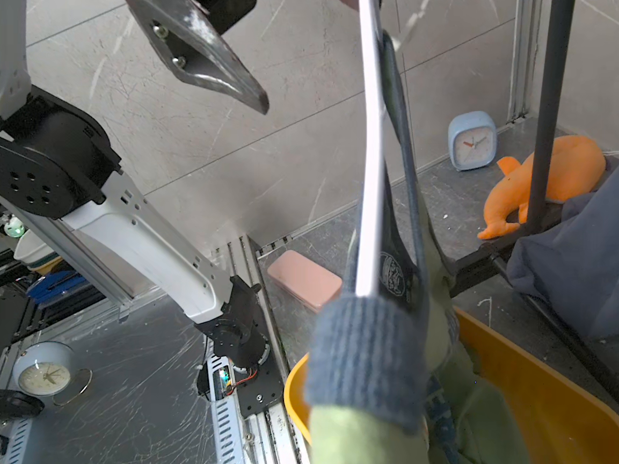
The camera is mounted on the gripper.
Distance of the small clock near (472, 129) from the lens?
712 millimetres

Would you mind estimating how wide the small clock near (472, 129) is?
97 millimetres

